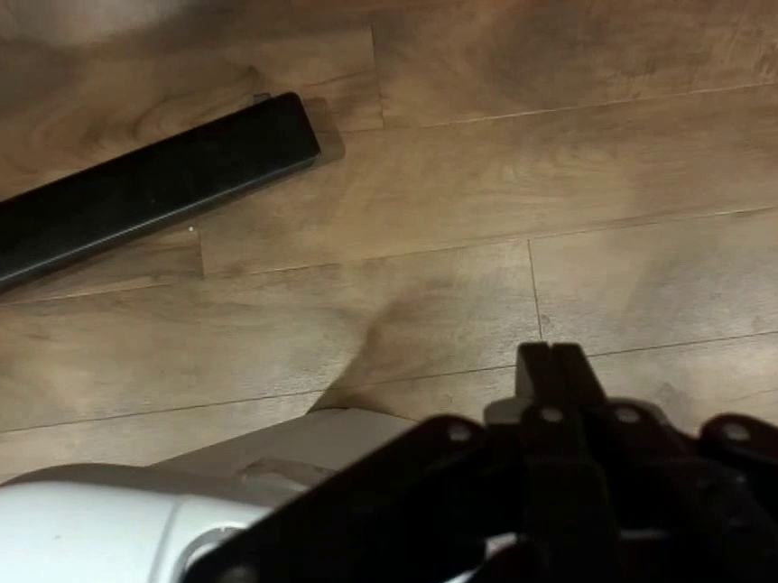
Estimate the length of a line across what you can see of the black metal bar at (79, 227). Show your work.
Real size: about 8.6 cm
Opposite edges: (60, 178), (90, 254)
Apparent size = sqrt((90 - 60)^2 + (254 - 178)^2) = 82 px
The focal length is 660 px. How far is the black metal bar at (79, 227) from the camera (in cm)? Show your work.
Distance = focal length * real size / apparent size = 660 * 8.6 / 82 = 69.2 cm
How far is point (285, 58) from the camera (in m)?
0.816
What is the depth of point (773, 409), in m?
0.813
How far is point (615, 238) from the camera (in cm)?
81.5
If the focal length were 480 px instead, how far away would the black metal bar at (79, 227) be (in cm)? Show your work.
Distance = focal length * real size / apparent size = 480 * 8.6 / 82 = 50.3 cm
